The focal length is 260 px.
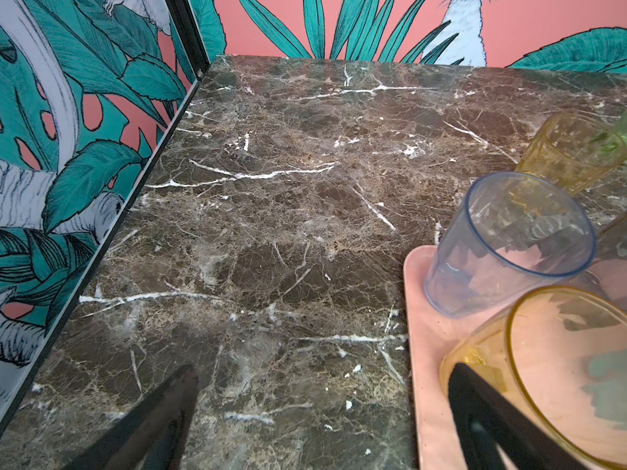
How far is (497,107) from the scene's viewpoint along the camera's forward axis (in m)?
0.455

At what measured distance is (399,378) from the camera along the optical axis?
0.871 feet

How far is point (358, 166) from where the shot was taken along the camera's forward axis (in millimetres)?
402

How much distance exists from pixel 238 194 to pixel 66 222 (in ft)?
0.727

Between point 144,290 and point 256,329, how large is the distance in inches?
5.72

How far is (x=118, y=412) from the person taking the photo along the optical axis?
263mm

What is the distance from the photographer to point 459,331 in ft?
0.917

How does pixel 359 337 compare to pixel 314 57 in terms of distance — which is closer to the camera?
pixel 359 337

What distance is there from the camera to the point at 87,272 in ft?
1.283

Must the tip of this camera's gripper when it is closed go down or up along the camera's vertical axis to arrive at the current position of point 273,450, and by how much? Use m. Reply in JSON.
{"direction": "down", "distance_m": 0.132}

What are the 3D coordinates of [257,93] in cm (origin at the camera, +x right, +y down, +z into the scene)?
(-10.6, -25.3, 49.9)

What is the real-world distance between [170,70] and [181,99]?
0.180 ft

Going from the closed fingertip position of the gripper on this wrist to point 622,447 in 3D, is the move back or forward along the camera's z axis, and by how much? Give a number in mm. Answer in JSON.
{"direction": "forward", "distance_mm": 40}

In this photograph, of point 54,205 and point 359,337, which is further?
point 54,205

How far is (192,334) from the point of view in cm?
29.5

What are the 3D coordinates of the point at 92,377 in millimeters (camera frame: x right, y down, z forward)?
(-224, 135, 278)

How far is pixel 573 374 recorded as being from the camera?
7.11 inches

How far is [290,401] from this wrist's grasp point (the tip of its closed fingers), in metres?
0.196

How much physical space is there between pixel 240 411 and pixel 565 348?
0.881ft

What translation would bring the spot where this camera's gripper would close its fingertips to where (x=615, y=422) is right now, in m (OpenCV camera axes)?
(0.172, 0.052, 0.055)

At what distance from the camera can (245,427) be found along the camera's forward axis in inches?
9.94

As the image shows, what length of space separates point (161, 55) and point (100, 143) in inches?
8.59

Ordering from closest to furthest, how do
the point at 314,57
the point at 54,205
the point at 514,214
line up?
the point at 514,214 < the point at 54,205 < the point at 314,57

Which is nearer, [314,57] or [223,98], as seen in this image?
[223,98]

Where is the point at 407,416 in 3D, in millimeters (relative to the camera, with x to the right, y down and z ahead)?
(89, 159, 250)

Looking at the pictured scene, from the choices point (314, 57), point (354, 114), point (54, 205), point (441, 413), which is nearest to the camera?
point (441, 413)

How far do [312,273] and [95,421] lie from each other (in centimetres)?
24.6
